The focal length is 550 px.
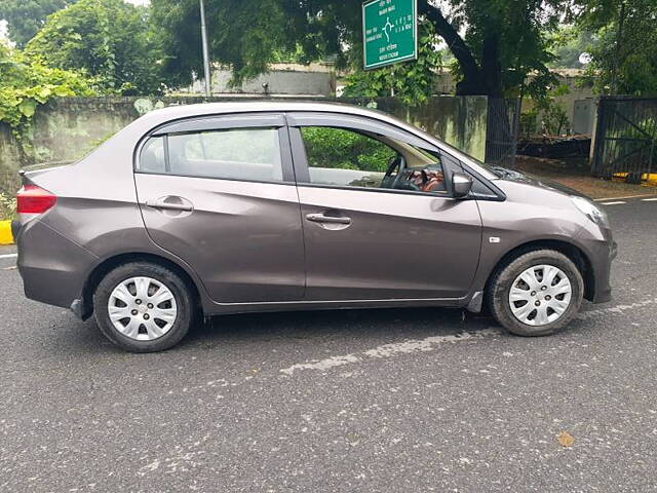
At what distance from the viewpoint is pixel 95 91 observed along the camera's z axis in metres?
10.1

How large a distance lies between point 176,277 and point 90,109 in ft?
22.2

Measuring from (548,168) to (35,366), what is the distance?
15.0 m

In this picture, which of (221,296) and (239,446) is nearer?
(239,446)

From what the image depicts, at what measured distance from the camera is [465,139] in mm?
10914

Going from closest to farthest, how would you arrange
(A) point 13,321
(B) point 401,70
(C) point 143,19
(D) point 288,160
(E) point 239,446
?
(E) point 239,446 → (D) point 288,160 → (A) point 13,321 → (B) point 401,70 → (C) point 143,19

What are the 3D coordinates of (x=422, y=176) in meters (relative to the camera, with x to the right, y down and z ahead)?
(0.70, -0.52, 4.05)

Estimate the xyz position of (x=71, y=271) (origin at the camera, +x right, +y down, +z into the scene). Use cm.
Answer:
(-166, 16, 352)

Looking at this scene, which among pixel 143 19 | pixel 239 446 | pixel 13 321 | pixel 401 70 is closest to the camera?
pixel 239 446

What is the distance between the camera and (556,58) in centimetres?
1500

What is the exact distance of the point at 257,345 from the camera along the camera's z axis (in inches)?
151

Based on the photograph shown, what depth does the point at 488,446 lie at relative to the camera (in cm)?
266

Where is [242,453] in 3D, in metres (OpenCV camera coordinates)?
(-0.41, 1.00, 2.63)

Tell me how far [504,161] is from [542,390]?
9.36 metres

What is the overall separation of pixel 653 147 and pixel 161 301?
12.1m

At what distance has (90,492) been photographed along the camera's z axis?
2.37 m

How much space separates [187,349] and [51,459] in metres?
1.27

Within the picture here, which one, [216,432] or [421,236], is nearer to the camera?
[216,432]

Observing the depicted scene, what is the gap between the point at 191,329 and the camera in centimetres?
414

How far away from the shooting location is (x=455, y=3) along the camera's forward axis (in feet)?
43.0

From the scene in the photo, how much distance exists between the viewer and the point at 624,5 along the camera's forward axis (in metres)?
12.8

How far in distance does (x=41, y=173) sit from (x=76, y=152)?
6.11 m

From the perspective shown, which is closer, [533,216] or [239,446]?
[239,446]
